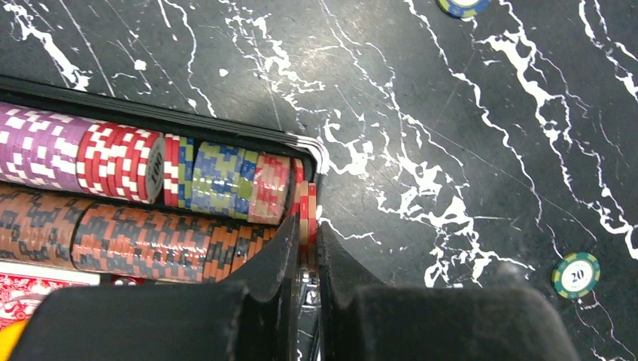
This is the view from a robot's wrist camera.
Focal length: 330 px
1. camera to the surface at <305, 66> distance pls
About 203 millimetres.
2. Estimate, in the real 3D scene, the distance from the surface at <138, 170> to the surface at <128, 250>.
About 43 millimetres.
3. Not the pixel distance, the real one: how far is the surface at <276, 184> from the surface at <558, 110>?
About 209 millimetres.
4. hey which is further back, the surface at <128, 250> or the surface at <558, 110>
The surface at <558, 110>.
